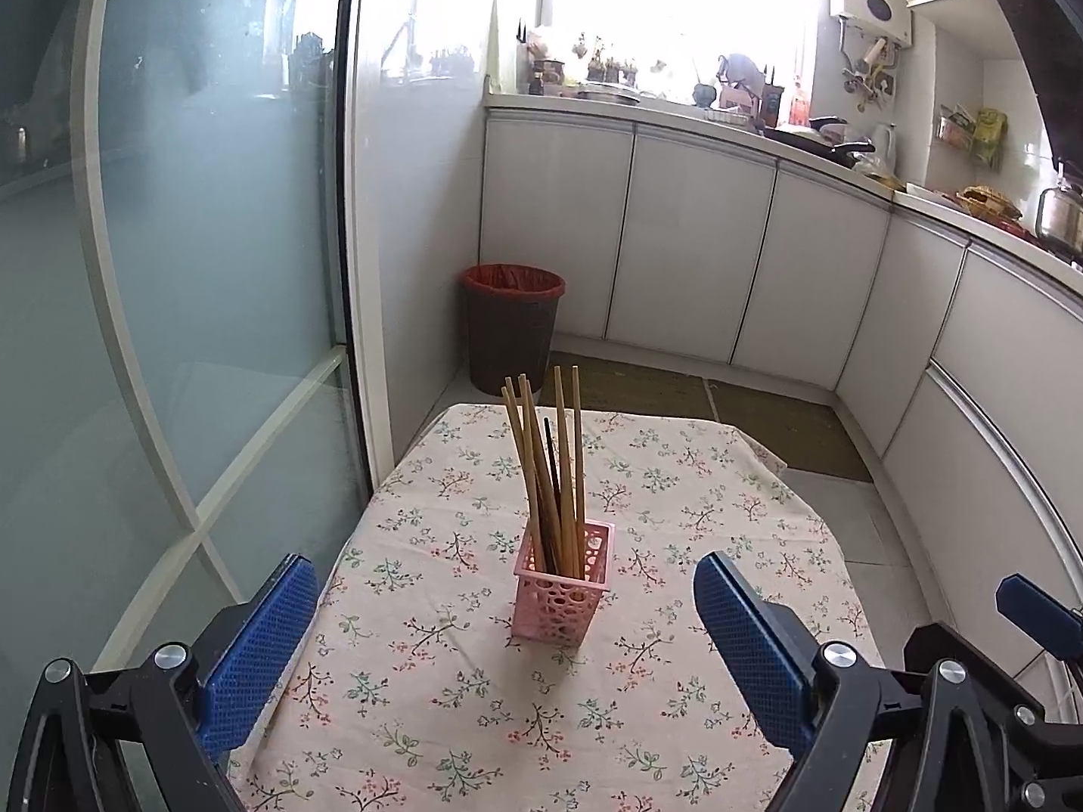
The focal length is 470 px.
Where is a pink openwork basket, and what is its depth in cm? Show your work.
Location: (552, 609)
Edges: (514, 572), (607, 587)
Size in pixels = sqrt((607 - 514)**2 + (587 - 572)**2) = 94 px
Actual size ~ 7.3 cm
Distance from the camera = focal length * actual size / size in pixels = 470 * 7.3 / 94 = 36.5 cm
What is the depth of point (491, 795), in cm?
28.1
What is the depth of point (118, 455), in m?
0.183
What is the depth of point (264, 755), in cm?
27.6
